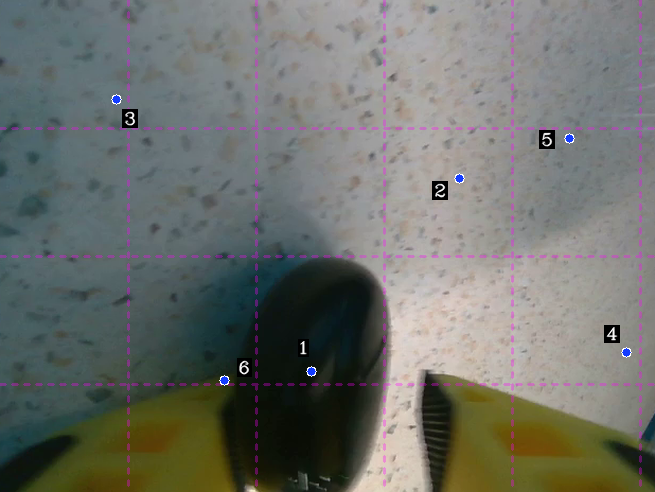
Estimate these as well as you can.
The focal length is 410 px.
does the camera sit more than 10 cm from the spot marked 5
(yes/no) Yes
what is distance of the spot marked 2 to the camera 14 cm
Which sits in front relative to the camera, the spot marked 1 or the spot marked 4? The spot marked 1
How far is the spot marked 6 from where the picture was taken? 8 cm
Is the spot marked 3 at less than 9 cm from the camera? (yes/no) Yes
